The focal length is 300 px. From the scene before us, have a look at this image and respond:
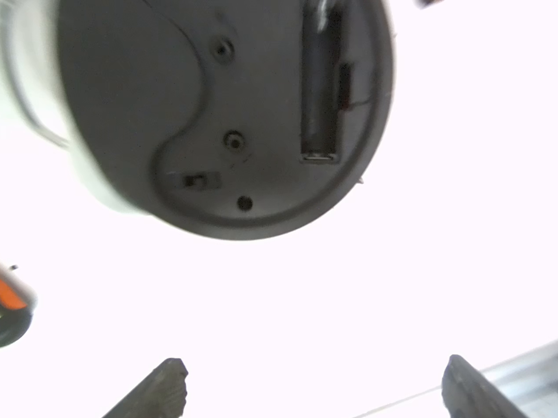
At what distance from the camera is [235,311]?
0.672 ft

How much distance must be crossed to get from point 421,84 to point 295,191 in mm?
103

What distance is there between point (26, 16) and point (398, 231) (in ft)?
0.731

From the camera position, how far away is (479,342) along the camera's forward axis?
0.221 metres

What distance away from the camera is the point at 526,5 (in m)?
0.148

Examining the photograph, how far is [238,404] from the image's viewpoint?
0.755ft

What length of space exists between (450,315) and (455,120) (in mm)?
136

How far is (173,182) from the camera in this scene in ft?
0.405

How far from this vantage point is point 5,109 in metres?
0.165

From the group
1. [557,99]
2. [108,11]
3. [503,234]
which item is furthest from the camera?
[503,234]

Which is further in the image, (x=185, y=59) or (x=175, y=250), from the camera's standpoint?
(x=175, y=250)

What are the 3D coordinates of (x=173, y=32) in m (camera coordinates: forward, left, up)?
(0.106, 0.035, 0.057)

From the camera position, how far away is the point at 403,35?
0.152 metres

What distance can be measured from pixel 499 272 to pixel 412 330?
0.249ft

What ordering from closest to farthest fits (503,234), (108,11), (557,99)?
(108,11)
(557,99)
(503,234)

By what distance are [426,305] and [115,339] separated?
0.704ft

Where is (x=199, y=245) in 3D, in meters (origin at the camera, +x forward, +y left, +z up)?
(0.189, 0.047, -0.021)

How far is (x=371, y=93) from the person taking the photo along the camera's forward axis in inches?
4.42

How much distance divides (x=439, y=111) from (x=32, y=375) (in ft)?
0.993

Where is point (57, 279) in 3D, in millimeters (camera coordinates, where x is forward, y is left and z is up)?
(195, 129, -39)

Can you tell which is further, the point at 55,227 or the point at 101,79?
the point at 55,227

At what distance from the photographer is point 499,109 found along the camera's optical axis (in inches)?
6.50

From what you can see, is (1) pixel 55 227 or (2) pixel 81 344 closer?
(1) pixel 55 227
